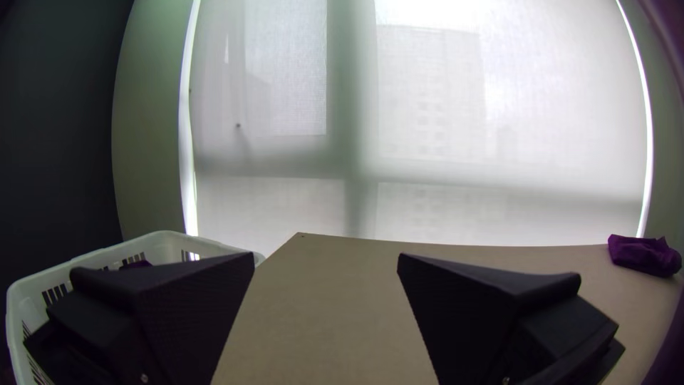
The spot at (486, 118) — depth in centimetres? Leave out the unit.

50.5

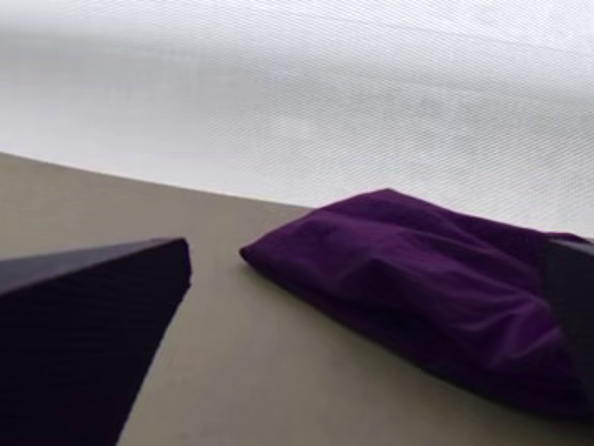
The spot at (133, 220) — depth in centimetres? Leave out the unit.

50.3

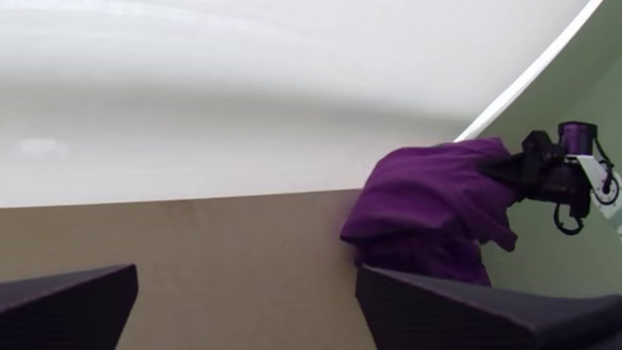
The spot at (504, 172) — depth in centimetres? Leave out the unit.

47.9

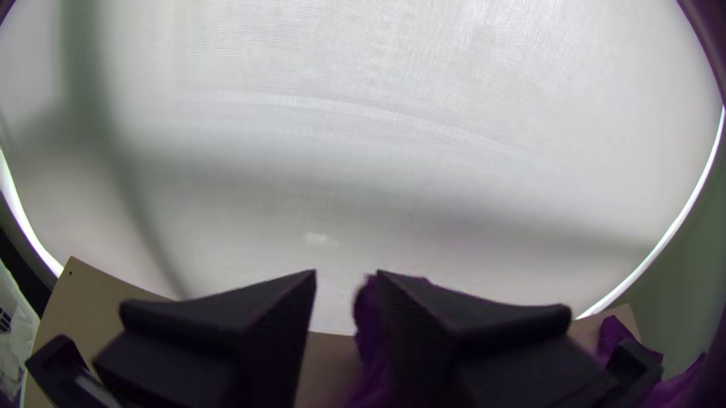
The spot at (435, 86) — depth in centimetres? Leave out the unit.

16.9

